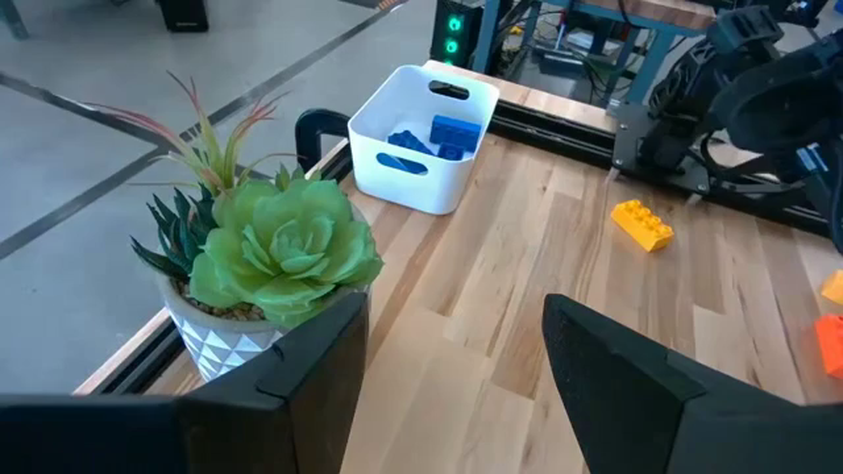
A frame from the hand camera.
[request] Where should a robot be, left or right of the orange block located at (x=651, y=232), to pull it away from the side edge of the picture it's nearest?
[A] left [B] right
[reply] A
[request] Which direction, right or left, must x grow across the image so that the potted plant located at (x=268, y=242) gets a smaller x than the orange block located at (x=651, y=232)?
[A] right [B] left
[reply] A
